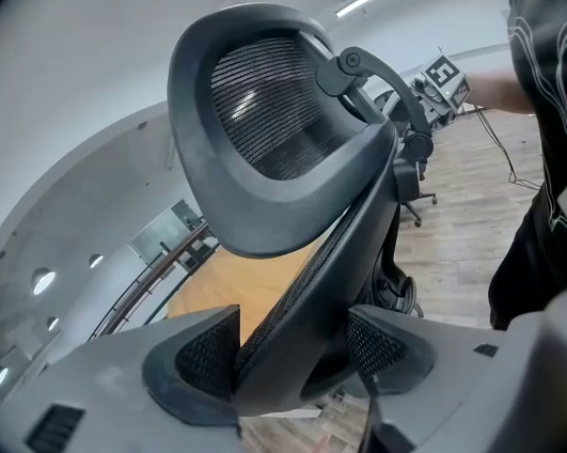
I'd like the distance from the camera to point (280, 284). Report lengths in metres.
0.545 metres.
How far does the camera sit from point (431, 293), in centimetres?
About 74.6 centimetres.
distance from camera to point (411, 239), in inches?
Maybe 44.9 inches.
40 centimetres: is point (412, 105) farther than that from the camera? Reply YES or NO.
NO.
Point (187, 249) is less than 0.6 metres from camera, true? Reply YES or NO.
NO.
